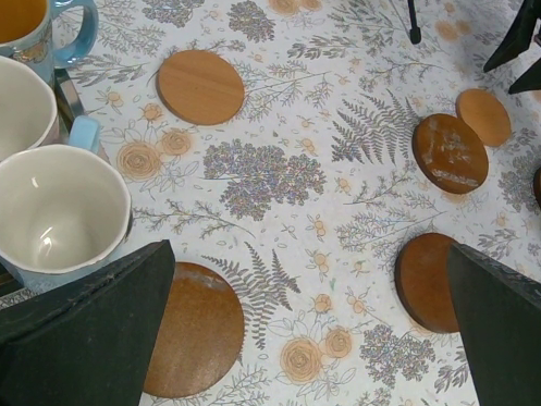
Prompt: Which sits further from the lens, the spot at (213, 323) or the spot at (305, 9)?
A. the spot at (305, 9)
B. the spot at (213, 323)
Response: A. the spot at (305, 9)

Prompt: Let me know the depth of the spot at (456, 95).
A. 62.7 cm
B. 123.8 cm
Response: A. 62.7 cm

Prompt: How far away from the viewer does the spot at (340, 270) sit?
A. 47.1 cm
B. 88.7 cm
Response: A. 47.1 cm

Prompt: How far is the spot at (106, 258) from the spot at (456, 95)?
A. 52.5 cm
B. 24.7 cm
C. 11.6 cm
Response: A. 52.5 cm

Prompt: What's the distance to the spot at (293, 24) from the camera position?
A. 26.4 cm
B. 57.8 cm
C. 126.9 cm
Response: B. 57.8 cm

